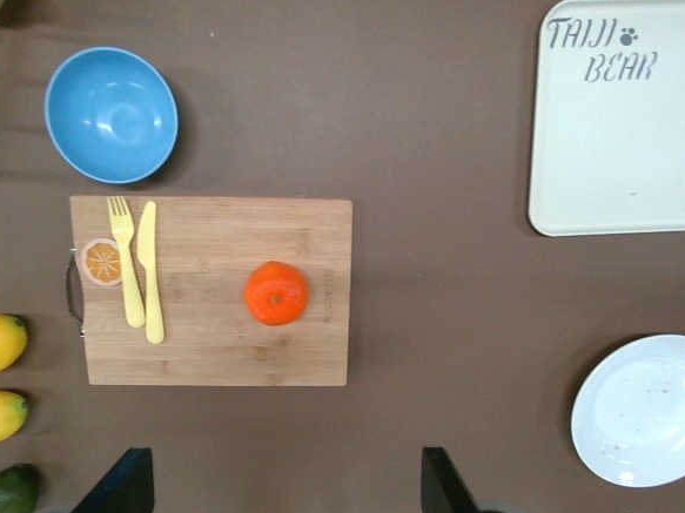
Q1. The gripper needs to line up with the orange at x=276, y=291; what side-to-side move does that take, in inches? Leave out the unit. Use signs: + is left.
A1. 1.4

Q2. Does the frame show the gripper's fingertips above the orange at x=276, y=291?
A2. no

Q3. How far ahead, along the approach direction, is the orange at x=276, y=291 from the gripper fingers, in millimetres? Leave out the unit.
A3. 340

